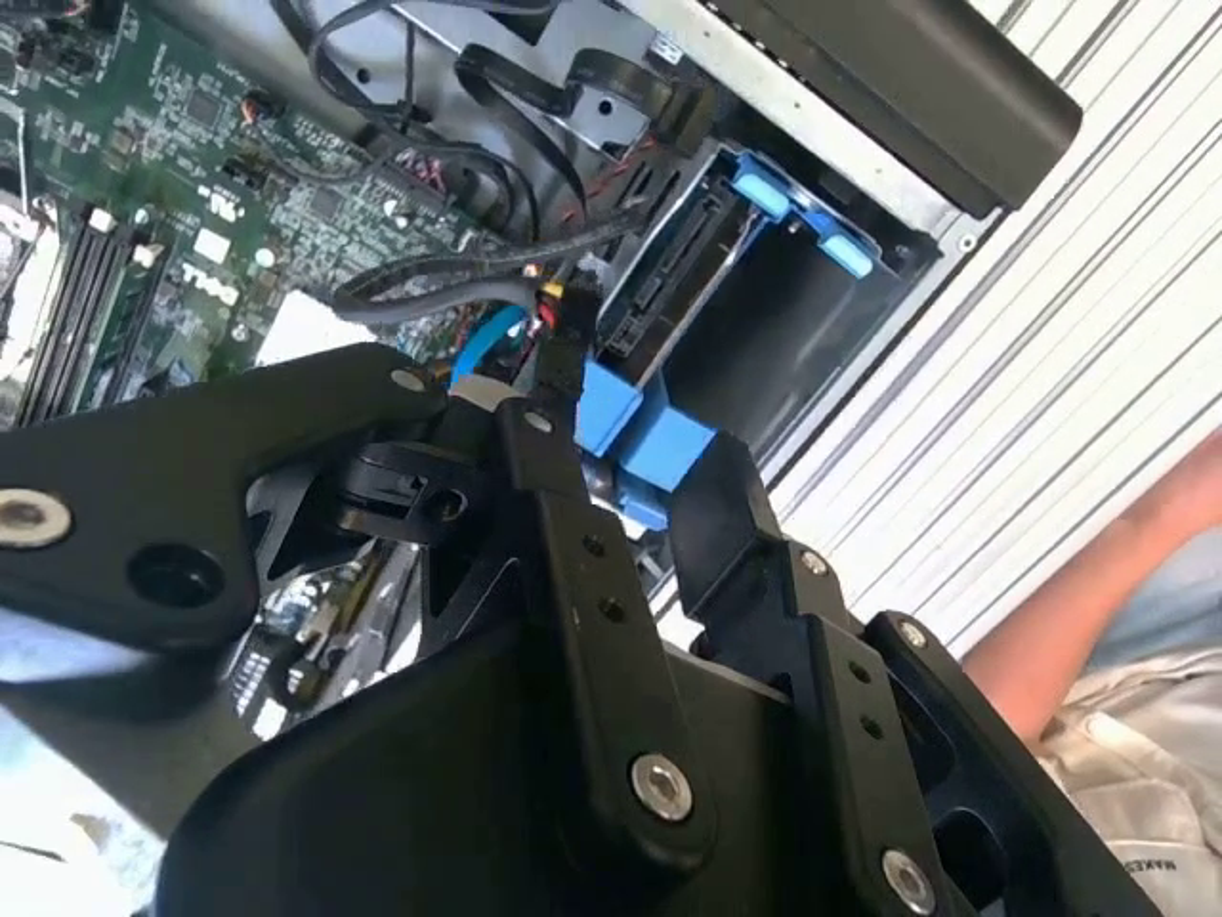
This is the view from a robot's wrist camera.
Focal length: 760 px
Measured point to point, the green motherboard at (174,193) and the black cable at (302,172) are 5.9 cm apart.
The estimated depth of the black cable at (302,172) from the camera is 32.6 cm.
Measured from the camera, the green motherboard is 33.0 cm away.
